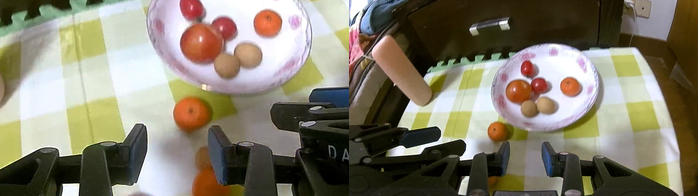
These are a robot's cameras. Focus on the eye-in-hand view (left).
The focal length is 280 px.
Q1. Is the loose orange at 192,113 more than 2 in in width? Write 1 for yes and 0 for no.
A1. 0

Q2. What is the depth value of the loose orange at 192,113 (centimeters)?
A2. 25.0 cm

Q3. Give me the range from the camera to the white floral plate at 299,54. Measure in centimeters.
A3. 27.5 cm

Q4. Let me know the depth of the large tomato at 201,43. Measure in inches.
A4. 10.6 in

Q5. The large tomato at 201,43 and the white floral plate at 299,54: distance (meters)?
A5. 0.106 m

